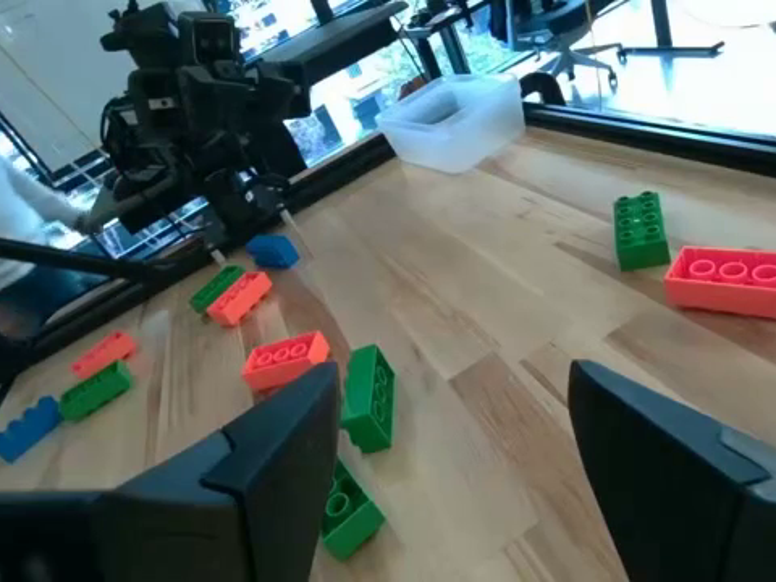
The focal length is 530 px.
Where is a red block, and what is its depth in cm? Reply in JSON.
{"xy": [721, 280], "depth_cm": 28.7}
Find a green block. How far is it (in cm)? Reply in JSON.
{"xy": [644, 251], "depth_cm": 34.7}
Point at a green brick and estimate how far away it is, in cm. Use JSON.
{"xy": [107, 385], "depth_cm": 51.5}
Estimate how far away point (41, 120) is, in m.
2.944
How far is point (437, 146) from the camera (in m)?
0.608
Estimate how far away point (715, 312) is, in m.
0.299
